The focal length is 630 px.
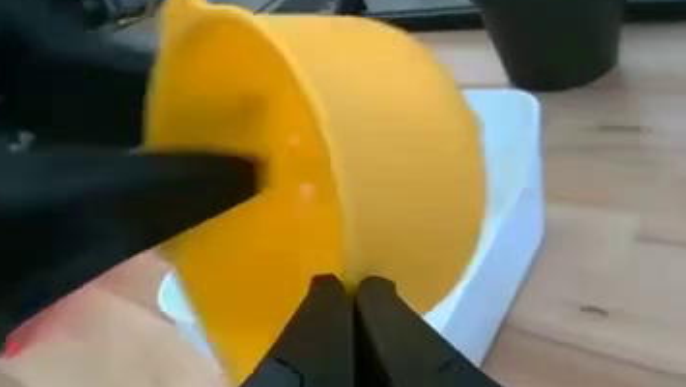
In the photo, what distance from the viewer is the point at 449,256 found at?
0.126m

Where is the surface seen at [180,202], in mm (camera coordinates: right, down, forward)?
(-39, 2, 146)

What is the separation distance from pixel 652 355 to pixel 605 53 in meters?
0.260

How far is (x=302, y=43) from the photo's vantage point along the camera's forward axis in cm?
11.6

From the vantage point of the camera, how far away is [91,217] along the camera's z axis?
13.8 centimetres

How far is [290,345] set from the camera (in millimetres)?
76

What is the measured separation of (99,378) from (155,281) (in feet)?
0.290

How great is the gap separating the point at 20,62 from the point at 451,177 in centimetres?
11.7

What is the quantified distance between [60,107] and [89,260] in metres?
0.050

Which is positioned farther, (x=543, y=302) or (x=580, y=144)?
(x=580, y=144)

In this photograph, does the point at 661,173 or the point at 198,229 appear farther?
the point at 661,173

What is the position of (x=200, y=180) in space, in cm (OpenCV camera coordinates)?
(-3.4, -0.3, 14.5)

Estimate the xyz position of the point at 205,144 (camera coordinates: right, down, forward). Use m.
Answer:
(-0.035, -0.013, 0.157)

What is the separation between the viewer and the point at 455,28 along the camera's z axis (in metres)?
0.660

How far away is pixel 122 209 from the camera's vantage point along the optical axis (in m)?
0.141

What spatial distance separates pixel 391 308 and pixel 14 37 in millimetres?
125

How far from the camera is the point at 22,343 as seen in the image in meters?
0.446

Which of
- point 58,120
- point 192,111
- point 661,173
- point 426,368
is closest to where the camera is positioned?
point 426,368

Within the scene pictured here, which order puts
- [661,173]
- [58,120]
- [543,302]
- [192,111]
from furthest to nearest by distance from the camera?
1. [661,173]
2. [543,302]
3. [58,120]
4. [192,111]

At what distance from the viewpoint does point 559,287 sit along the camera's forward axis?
347 mm

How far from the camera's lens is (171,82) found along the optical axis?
0.486 ft

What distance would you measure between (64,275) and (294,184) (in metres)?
0.062

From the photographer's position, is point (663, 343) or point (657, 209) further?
point (657, 209)
